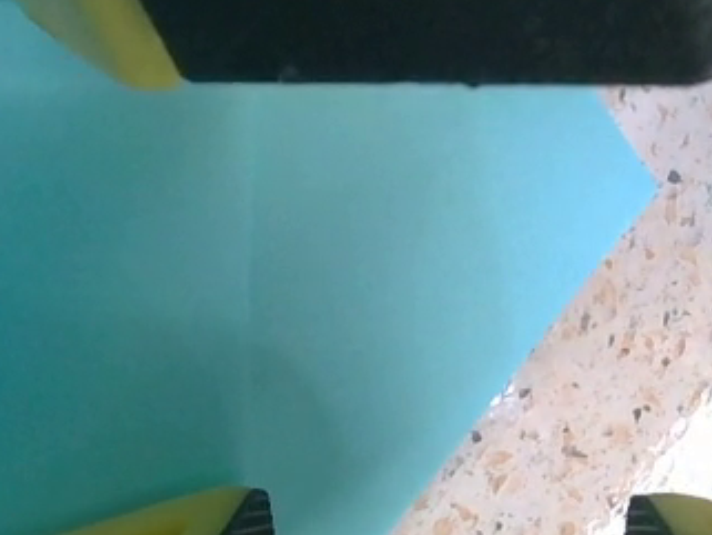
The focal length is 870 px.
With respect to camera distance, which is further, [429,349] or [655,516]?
[429,349]

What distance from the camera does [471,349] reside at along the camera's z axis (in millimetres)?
119

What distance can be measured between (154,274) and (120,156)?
14mm

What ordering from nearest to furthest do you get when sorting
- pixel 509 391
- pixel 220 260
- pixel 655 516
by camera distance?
pixel 655 516, pixel 220 260, pixel 509 391

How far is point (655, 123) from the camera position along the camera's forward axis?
0.13 meters

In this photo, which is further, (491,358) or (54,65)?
(491,358)

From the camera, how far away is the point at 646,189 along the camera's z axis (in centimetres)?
13.2

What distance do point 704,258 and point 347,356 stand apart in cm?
6.6

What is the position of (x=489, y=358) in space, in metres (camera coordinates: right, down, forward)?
(0.019, 0.013, 0.121)

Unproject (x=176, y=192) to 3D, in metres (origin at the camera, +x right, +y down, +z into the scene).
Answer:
(-0.020, -0.009, 0.100)

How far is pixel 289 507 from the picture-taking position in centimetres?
10.9

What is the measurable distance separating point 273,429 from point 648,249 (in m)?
0.07

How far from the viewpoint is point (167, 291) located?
100mm

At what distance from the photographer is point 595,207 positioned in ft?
0.42

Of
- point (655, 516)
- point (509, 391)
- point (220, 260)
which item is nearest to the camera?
point (655, 516)

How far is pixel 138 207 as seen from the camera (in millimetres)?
98

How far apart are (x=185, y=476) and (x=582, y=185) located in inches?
2.68

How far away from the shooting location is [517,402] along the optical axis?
12.4 cm

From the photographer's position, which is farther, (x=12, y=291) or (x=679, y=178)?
(x=679, y=178)

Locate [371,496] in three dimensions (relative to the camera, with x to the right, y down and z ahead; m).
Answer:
(0.002, 0.029, 0.114)

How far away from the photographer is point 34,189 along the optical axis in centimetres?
9.3

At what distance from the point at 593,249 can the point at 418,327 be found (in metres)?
0.03
